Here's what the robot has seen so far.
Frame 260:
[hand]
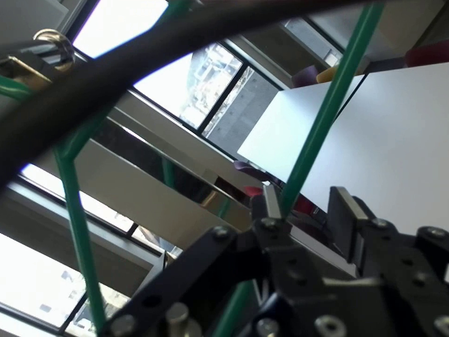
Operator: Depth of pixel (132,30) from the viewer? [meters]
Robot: 3.38 m
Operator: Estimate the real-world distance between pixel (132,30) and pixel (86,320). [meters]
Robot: 3.39 m
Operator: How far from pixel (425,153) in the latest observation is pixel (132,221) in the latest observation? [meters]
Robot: 3.39 m
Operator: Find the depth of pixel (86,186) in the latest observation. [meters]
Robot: 3.40 m
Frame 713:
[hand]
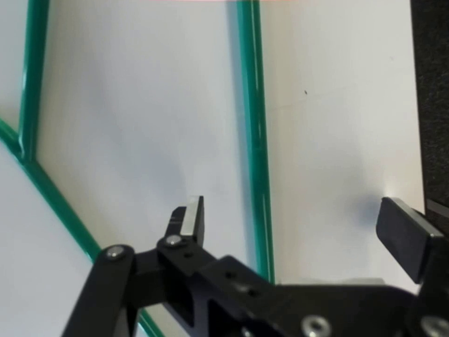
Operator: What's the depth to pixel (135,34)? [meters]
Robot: 0.14 m
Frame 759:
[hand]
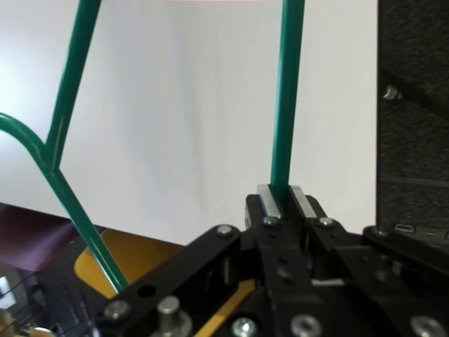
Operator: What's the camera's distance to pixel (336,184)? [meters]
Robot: 0.39 m
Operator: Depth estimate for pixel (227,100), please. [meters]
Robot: 0.42 m
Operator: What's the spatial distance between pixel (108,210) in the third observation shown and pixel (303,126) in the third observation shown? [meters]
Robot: 0.45 m
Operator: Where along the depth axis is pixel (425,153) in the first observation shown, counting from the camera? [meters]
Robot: 1.02 m
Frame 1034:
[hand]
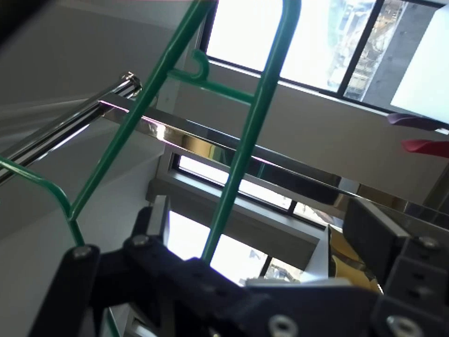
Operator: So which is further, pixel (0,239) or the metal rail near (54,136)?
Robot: Pixel (0,239)
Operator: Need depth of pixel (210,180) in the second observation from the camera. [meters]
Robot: 0.16 m
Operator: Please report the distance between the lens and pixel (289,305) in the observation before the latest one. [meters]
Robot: 0.08 m
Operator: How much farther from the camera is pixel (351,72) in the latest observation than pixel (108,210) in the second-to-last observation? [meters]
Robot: 2.73 m
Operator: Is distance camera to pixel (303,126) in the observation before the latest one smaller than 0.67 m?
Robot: Yep
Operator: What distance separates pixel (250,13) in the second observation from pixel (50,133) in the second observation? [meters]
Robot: 0.11 m
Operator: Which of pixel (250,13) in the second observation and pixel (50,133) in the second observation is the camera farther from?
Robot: Pixel (50,133) in the second observation
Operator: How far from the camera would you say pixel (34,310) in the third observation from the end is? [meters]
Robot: 0.20 m
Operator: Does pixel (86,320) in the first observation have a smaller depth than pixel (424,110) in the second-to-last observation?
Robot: Nope
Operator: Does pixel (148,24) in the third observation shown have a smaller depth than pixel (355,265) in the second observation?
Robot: Nope
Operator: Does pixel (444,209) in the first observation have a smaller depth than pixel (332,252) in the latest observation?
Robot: Yep
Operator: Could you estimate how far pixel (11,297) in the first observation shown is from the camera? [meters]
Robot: 3.77 m
